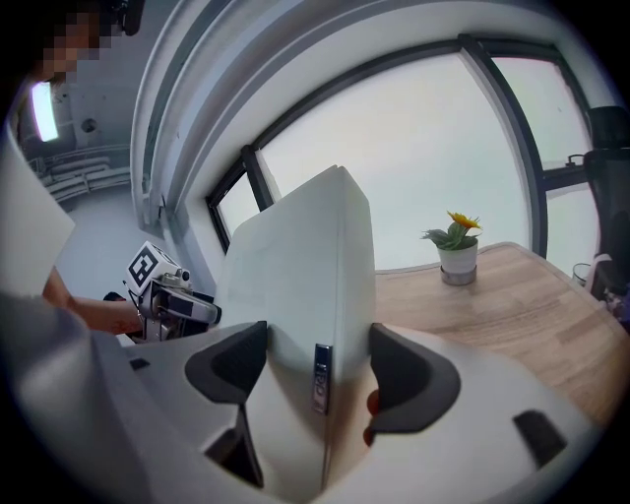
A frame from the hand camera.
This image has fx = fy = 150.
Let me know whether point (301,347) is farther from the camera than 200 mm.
nope
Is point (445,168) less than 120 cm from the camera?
yep
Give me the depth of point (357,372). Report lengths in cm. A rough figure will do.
7 cm, roughly.
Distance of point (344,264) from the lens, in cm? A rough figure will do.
It's roughly 8 cm from the lens.
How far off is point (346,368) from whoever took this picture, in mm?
Around 67 mm.
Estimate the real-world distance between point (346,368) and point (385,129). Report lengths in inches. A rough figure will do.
It comes to 39 in.
